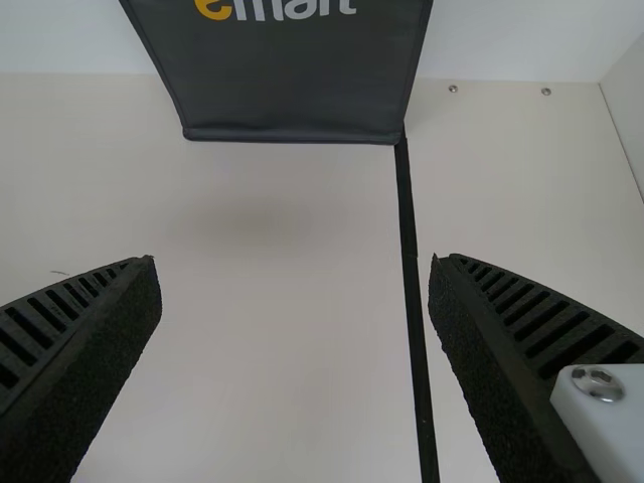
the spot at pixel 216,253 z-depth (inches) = 18.4
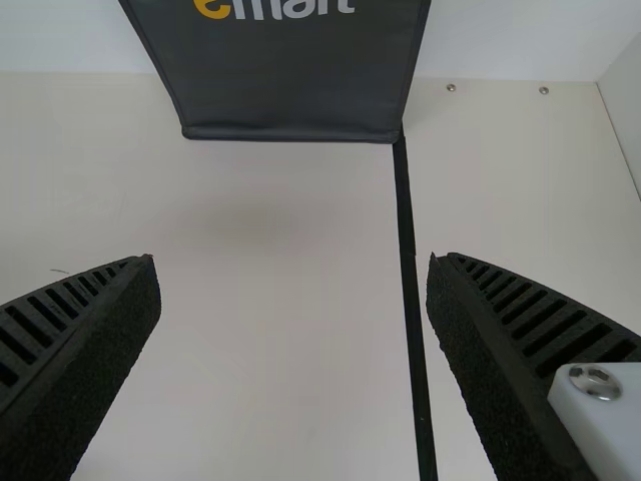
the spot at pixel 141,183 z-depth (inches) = 19.9
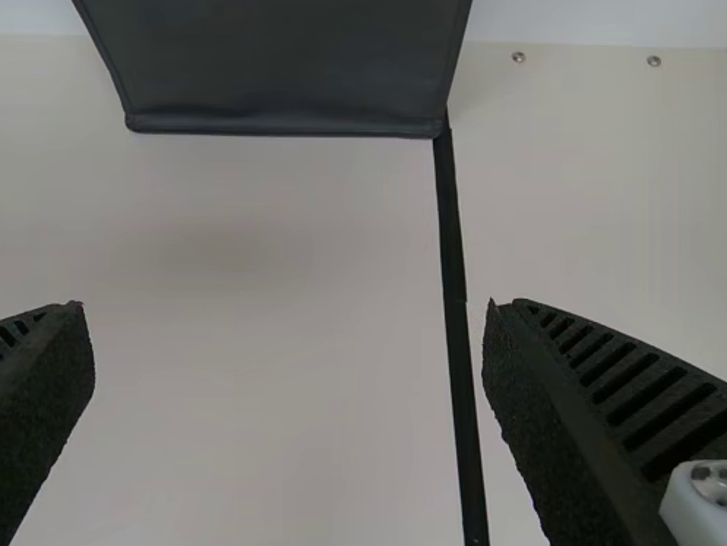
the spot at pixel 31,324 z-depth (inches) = 3.8
